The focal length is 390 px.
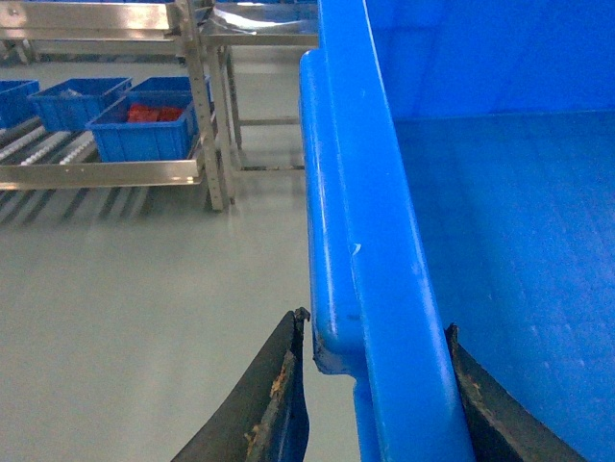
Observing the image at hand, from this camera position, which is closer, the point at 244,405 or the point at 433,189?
the point at 244,405

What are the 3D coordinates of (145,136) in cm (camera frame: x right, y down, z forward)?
(-62.9, -37.8, 142.8)

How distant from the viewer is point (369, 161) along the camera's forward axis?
0.09m

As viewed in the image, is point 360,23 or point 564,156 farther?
point 564,156

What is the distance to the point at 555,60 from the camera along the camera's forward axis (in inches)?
10.63

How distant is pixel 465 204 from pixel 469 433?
22.8 centimetres

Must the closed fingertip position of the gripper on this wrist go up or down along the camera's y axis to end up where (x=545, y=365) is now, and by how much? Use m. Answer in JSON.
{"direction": "down", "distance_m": 0.051}

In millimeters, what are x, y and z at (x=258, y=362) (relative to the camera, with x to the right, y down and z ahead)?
(-12, 25, 78)

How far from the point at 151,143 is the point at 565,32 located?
4.737 feet

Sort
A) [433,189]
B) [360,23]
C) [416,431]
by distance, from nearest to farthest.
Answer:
[416,431]
[360,23]
[433,189]

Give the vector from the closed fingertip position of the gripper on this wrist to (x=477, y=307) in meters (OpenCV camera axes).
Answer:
(0.090, 0.020, 0.138)

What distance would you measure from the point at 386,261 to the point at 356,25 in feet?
0.27

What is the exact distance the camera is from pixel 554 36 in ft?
0.82

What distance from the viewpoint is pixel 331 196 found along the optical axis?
92 mm

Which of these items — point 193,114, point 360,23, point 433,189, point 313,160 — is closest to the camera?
point 313,160

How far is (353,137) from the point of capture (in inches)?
3.77

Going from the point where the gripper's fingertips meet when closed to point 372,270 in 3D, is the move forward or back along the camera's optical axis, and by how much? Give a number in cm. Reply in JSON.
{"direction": "back", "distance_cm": 2.1}

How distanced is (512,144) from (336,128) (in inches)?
9.96

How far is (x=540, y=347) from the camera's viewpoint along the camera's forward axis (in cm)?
23.0

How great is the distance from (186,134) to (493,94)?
4.639 ft

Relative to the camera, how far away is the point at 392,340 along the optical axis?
73 millimetres

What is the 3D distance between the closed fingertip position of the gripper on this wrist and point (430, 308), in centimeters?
2.9

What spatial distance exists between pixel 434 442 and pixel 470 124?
28.7 centimetres

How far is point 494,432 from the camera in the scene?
62 mm

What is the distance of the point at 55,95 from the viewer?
1786mm

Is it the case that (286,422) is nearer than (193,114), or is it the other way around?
(286,422)

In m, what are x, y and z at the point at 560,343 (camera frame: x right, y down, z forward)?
(0.146, 0.063, 0.232)
